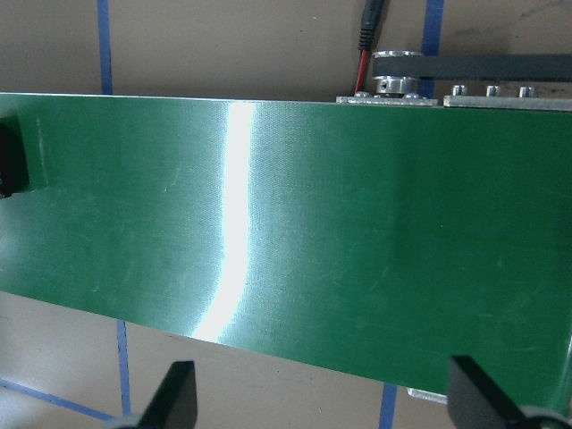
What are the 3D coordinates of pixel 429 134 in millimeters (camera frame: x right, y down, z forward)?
(67, -38, 201)

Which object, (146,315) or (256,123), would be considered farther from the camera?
(146,315)

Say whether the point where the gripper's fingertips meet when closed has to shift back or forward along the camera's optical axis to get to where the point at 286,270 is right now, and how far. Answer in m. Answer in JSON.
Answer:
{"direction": "forward", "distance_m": 0.081}

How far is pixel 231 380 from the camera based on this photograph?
35.8cm

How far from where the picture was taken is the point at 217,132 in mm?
236

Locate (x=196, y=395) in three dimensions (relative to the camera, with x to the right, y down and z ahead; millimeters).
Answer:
(-34, 65, 146)

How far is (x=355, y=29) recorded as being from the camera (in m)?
0.261

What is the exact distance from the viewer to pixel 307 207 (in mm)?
229

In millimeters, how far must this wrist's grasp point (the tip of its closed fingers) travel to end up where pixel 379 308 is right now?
79

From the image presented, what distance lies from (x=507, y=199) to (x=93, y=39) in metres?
0.316

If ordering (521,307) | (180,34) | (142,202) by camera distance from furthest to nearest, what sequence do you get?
(180,34) → (142,202) → (521,307)

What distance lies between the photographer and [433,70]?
208mm

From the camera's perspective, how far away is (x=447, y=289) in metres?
0.214

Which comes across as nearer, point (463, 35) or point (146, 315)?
point (463, 35)

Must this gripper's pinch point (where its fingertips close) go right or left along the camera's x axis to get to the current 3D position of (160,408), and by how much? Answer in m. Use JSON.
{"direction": "left", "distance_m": 0.046}

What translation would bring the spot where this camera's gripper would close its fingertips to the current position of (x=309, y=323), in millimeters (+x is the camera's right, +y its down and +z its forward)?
(0, 6, 84)

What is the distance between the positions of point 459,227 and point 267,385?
0.223m

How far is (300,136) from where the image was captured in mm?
221

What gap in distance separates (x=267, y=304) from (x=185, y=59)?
0.187 metres

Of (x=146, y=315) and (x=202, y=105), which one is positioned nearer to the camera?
(x=202, y=105)

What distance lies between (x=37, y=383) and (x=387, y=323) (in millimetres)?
408

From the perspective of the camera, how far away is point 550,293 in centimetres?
19.9

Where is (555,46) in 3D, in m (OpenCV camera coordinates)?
(0.148, -0.093, 0.230)

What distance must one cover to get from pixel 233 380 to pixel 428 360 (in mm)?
193

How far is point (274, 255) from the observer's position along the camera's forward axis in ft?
0.791

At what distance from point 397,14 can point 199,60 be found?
140mm

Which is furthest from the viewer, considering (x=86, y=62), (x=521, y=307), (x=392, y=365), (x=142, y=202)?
(x=86, y=62)
